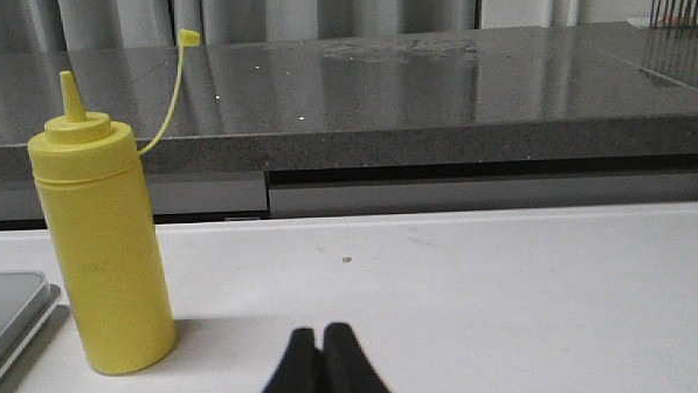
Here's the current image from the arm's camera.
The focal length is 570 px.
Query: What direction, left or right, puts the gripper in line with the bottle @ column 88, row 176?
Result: Left.
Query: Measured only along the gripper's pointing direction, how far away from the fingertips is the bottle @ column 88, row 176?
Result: Roughly 222 millimetres.
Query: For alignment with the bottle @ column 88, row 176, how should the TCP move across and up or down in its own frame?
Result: 139 millimetres left, 27 millimetres down.
